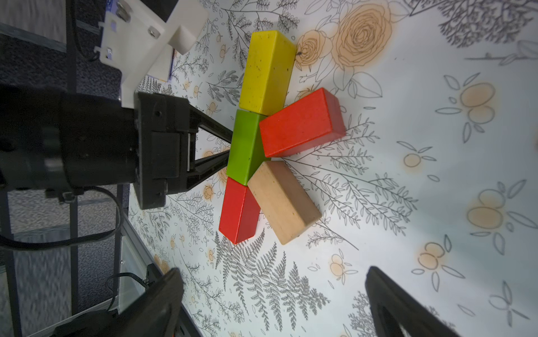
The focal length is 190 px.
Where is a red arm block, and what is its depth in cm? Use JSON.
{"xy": [239, 214], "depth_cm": 17.9}
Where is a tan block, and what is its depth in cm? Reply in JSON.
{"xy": [292, 213], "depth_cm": 14.3}
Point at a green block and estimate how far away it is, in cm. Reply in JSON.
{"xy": [247, 156], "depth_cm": 16.9}
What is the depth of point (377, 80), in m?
0.132
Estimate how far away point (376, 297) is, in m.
0.085
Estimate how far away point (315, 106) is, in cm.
12.9
